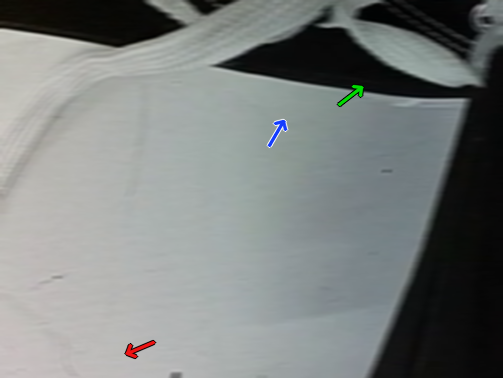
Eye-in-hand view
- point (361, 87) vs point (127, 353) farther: point (127, 353)
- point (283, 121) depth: 0.15 m
